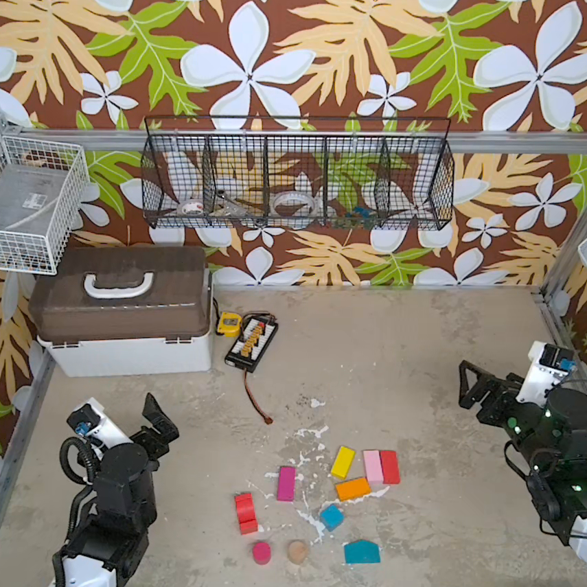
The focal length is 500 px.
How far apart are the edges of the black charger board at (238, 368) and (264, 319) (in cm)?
13.1
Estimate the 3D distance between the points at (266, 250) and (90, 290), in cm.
42.2
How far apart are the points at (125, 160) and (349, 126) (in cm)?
44.5
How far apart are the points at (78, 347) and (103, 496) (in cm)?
42.8
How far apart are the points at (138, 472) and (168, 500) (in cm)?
29.4
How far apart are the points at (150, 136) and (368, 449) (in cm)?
70.8
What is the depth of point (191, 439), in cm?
99.0
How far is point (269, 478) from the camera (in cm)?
92.5
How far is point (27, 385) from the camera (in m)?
1.09
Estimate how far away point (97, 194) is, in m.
1.06
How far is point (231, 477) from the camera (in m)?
0.93
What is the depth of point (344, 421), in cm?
100.7
